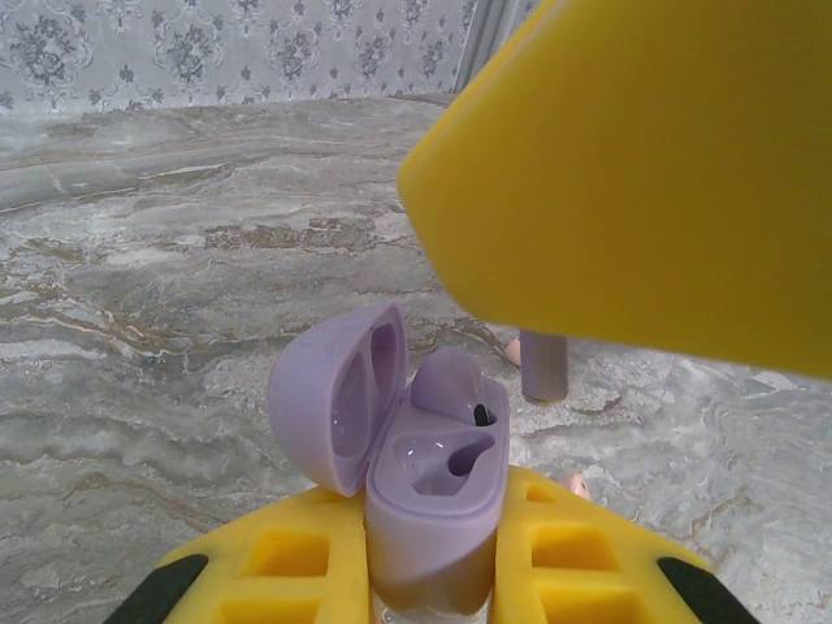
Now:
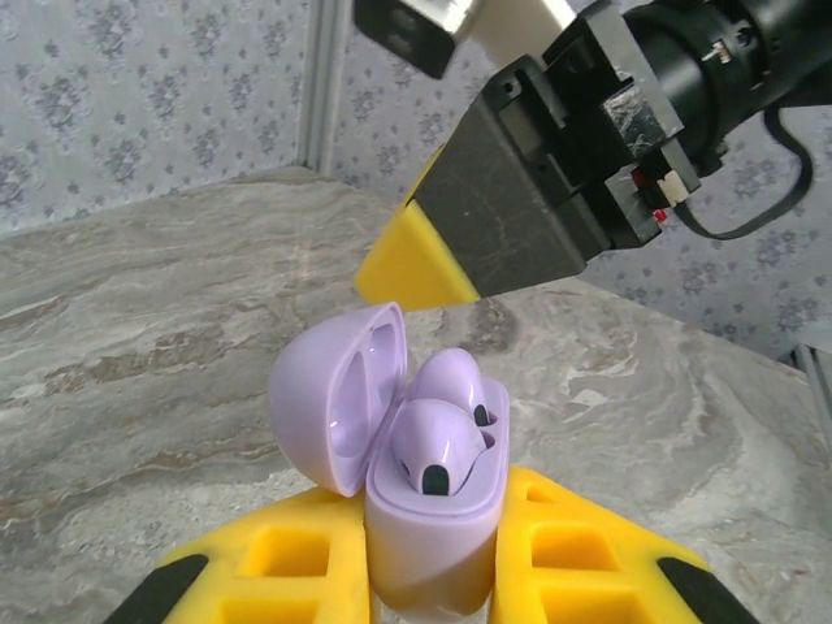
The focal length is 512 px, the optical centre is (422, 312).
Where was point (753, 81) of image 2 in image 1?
moved
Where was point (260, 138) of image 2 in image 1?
[424, 57]
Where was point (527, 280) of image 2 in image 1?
moved
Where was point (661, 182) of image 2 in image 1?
moved
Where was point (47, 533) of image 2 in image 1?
[194, 371]
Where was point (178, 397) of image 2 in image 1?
[327, 276]
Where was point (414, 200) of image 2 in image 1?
moved
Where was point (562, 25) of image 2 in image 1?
out of view
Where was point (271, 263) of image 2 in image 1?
hidden
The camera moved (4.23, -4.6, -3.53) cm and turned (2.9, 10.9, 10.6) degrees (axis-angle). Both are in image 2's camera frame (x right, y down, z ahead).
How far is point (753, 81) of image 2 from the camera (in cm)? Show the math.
Same point in image 1: it moved, so can't triangulate
Depth ≈ 16.9 cm
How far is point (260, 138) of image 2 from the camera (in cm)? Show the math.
Same point in image 1: (424, 57)
Lens distortion: small
With the camera's turn undone = (424, 57) rotated by (-2.9, -10.9, -10.6) degrees = (282, 95)
Disparity in y = 95 - 138 = -43 px
Pixels from centre = 95 - 312 = -217 px
Depth = (focal length × move down - pixels from centre × move ahead) / disparity = (512 × (-4.6) - (-217) × (-3.53)) / (-43) = (-2355.2 - 766.01) / (-43) = -3121.21 / (-43) = 72.6 cm
